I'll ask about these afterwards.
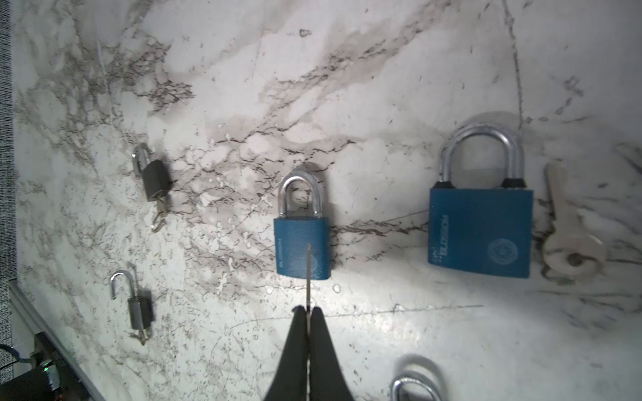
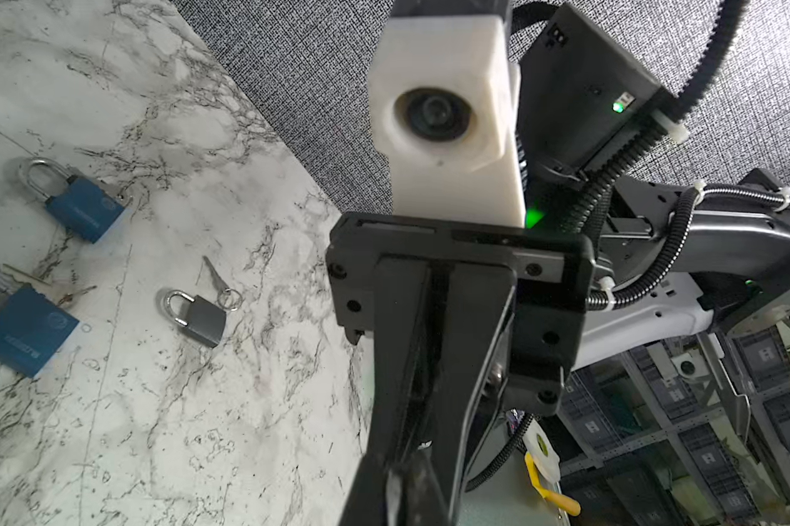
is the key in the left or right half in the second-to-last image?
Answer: Right.
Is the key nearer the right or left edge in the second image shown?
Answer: Left.
